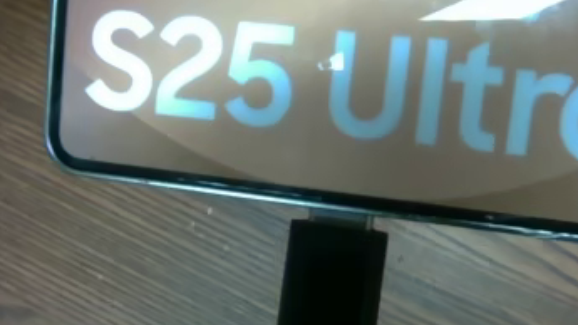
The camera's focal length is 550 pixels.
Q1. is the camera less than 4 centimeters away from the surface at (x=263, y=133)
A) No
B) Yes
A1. A

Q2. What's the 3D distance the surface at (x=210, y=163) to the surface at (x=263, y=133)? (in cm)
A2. 0.8 centimeters

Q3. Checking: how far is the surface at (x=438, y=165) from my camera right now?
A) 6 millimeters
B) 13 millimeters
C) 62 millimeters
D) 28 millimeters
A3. C

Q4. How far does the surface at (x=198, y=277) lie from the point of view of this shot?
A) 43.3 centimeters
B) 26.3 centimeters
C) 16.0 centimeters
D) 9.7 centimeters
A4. B

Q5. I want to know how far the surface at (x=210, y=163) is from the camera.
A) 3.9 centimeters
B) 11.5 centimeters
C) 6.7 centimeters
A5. C

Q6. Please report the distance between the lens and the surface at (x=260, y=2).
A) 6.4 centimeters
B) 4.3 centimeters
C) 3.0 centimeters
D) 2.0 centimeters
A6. A

